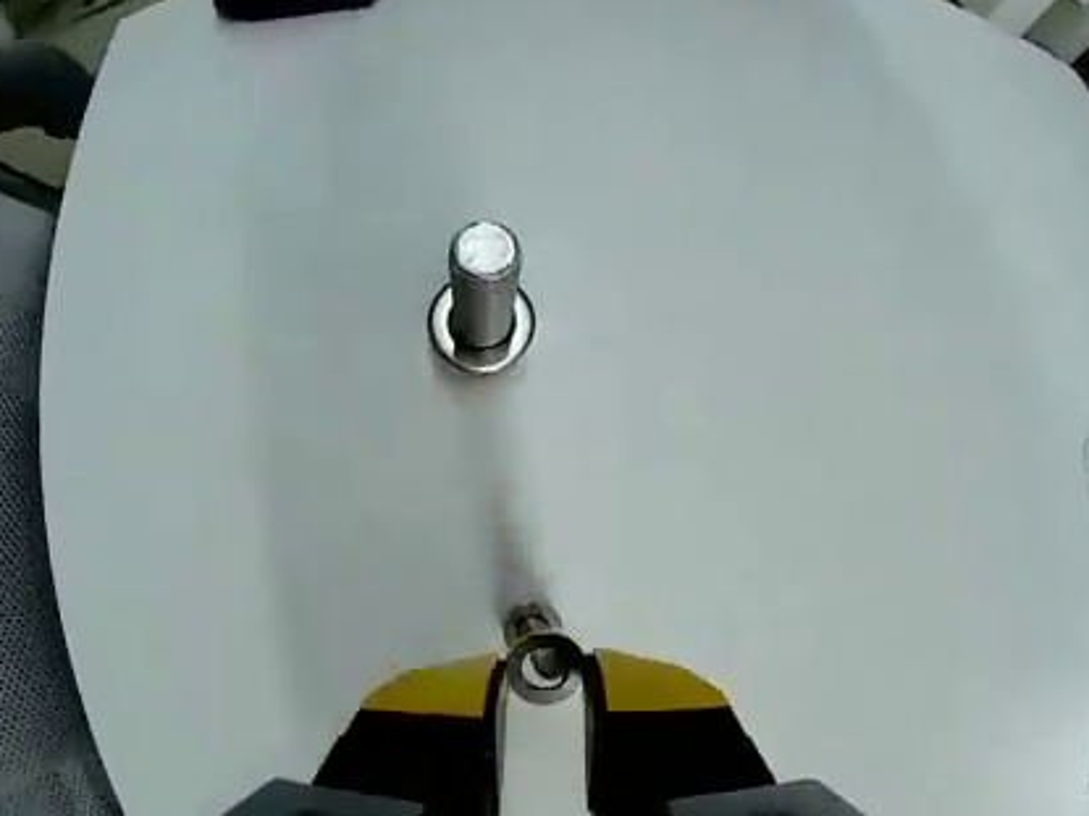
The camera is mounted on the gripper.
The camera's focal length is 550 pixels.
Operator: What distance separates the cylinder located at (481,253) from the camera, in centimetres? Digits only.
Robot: 14.1
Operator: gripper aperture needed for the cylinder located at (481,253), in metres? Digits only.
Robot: 0.018
